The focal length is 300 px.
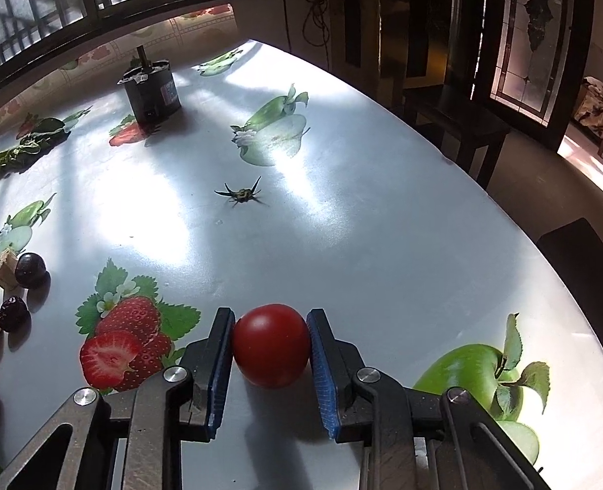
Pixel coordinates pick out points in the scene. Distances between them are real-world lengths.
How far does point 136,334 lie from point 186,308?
31 mm

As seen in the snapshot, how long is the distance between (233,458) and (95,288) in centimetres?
12.9

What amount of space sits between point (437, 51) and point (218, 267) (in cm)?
139.4

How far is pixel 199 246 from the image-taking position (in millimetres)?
172

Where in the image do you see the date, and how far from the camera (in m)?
[12,313], 0.125 m

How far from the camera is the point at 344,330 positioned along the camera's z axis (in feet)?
0.444

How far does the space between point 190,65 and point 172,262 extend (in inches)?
16.67

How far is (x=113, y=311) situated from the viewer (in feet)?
0.472

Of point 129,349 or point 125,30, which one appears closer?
point 129,349

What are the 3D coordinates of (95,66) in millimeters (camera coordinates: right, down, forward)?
(-382, -345, 403)

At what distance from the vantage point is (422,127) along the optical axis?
1187 mm

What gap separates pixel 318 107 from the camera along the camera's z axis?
219 mm

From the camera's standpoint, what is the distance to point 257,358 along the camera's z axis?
0.097m

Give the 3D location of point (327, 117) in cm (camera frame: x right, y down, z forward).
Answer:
(2.1, -9.3, 20.9)

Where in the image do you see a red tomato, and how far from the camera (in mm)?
(270, 344), 97 mm

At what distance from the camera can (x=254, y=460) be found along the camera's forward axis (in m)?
0.099

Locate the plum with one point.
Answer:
[30,268]

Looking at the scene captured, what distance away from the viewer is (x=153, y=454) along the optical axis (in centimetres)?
4.6

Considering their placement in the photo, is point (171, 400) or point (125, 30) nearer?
point (171, 400)

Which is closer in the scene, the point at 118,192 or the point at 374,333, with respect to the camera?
the point at 374,333
